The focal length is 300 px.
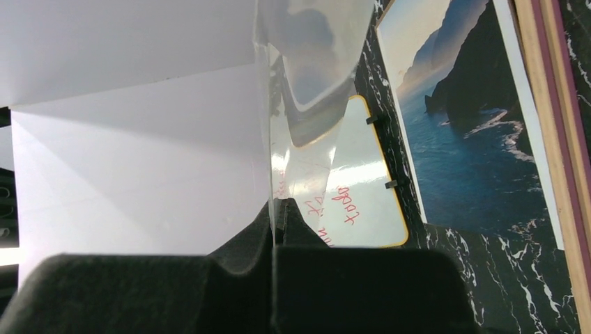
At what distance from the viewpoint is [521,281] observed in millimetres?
370

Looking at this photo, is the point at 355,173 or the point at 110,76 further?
the point at 110,76

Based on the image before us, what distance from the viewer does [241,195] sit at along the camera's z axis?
80.4cm

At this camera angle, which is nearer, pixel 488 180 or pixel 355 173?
pixel 488 180

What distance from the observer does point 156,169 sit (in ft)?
2.64

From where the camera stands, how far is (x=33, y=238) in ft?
2.47

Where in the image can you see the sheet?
[306, 56]

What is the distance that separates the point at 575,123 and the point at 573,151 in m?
0.03

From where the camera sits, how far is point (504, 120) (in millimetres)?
338

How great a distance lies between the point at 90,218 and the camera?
0.77m

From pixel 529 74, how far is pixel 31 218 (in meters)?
1.04

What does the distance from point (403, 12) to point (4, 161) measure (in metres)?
1.04

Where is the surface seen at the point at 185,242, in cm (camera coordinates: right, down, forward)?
(-28.6, 18.7, 77.6)

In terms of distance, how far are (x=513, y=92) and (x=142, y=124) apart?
32.54 inches

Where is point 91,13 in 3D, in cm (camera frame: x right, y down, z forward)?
(-40.1, -30.7, 58.5)

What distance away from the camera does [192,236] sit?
780mm

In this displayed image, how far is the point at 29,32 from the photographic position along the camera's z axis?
1.945 feet

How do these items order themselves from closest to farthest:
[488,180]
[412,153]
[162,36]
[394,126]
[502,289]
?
1. [488,180]
2. [502,289]
3. [412,153]
4. [394,126]
5. [162,36]
